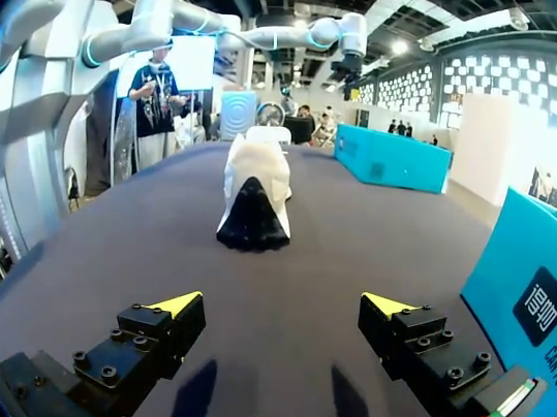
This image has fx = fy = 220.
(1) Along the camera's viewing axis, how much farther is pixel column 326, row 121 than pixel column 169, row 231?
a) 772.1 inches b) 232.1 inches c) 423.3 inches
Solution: b)
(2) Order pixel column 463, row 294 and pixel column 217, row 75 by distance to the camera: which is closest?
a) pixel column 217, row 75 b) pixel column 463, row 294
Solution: b)
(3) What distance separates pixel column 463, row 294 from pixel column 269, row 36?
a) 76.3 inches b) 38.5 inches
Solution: b)
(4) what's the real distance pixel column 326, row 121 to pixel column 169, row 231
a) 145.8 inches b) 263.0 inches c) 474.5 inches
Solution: b)
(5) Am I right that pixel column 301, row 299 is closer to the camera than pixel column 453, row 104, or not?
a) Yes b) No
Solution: a)
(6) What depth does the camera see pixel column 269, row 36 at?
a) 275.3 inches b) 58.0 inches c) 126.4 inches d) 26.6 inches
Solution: d)
